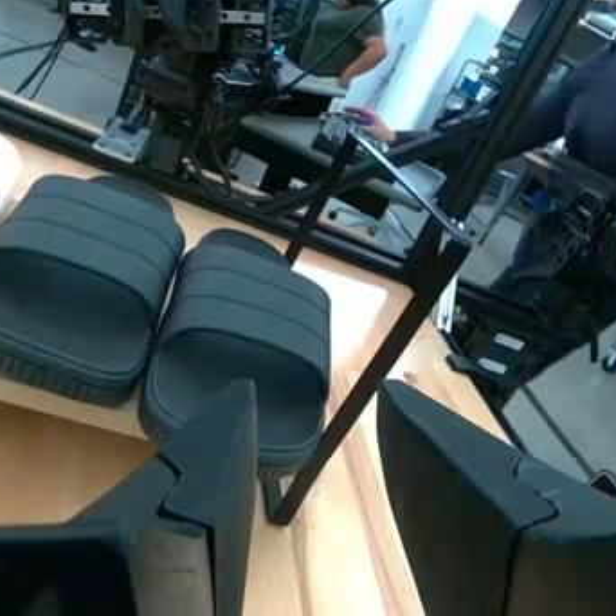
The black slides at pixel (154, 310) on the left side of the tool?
yes
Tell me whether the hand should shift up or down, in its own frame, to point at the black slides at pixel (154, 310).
down
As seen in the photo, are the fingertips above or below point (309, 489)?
above
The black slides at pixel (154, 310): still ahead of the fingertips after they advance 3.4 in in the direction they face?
yes
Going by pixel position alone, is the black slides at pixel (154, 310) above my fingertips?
yes
